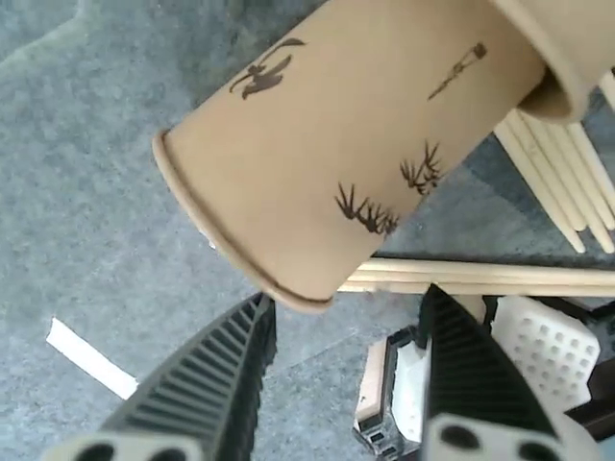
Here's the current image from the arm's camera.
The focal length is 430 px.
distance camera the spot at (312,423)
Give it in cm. about 24.6 cm
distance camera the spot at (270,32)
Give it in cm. about 15.0 cm
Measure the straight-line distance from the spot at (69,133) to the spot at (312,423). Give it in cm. about 19.1 cm
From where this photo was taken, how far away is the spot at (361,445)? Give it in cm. about 25.8 cm
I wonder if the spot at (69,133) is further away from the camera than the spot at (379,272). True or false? false
